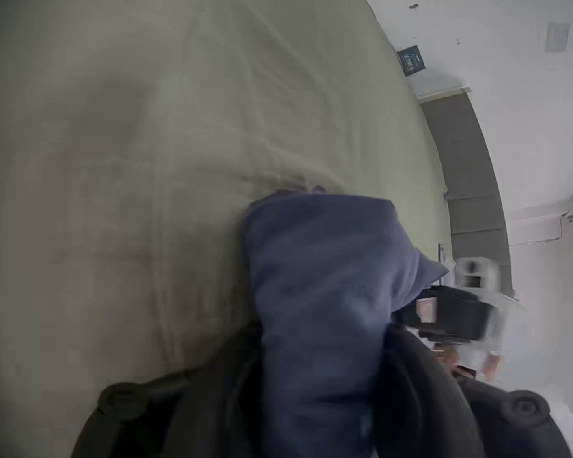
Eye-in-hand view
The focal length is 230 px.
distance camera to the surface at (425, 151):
25.9 in
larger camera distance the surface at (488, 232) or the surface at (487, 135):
the surface at (487, 135)
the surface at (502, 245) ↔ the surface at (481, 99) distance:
38.2 in
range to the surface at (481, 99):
36.1 in
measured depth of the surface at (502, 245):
26.8 in
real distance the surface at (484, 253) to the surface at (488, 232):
3.8 in
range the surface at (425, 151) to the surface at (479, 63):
31.2 in
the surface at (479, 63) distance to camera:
27.2 in
